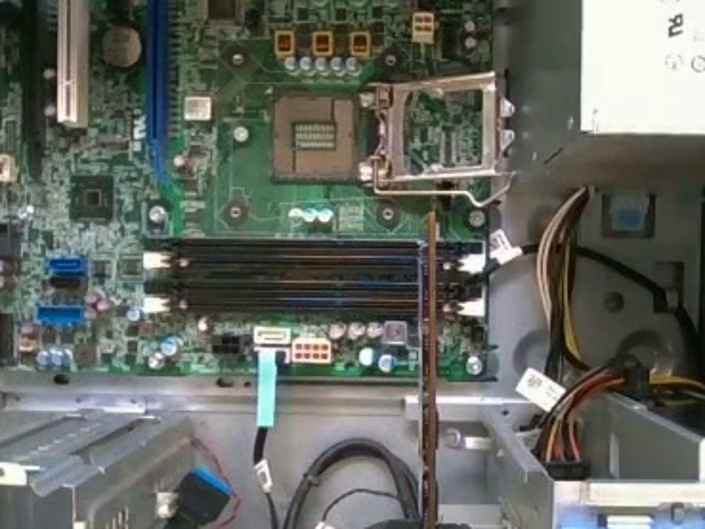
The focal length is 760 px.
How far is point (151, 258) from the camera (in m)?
0.356
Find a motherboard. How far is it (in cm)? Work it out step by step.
Pixel: (249, 86)
Edges: (1, 124), (501, 146)
Span in the image = √((501 - 1)² + (146 - 124)²) = 500 px
Physical span ≈ 24.7 cm
Distance = focal length × physical span / span in the image = 760 × 24.7 / 500 = 37.5 cm
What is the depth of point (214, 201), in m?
0.373
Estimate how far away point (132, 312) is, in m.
0.368
